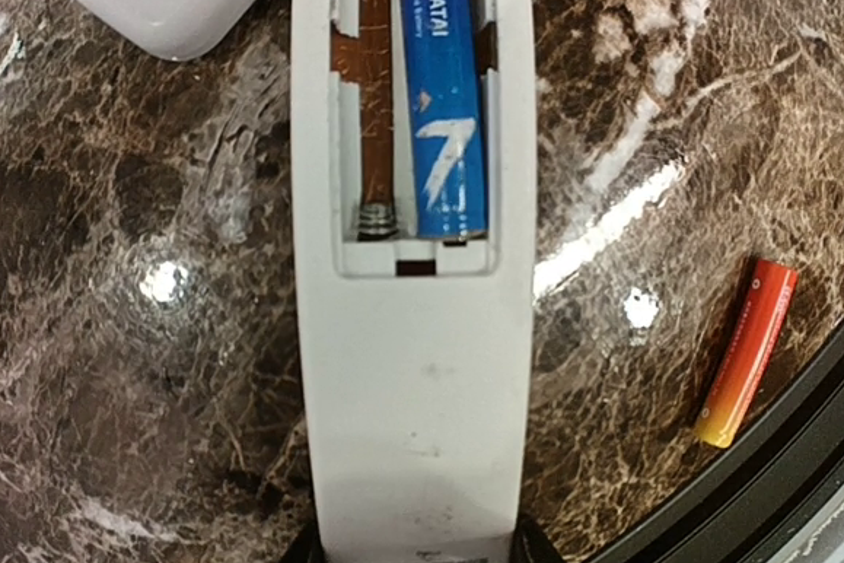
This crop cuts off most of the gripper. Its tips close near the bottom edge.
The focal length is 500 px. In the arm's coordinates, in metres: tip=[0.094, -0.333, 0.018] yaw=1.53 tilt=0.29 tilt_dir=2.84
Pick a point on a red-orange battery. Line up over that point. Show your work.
Red-orange battery: at (761, 320)
Going straight down, the gripper lands at: (419, 540)
Error right in the picture ≈ 0.075 m
Error up in the picture ≈ 0.043 m
Picture right, in the arm's axes = (cos(yaw), sin(yaw)) = (cos(1.53), sin(1.53)) = (0.041, 0.999)
Picture up, in the arm's axes = (-sin(yaw), cos(yaw)) = (-0.999, 0.041)
Move = error right × picture right + error up × picture up = 0.075 × (0.041, 0.999) + 0.043 × (-0.999, 0.041) = (-0.040, 0.077) m
Goal = tip + move = (0.094, -0.333) + (-0.040, 0.077) = (0.054, -0.256) m
Length of the move = √((-0.040)² + 0.077²) = 0.087 m
Lined up before the move (within 0.02 m)? 0.087 ≥ 0.02, so no
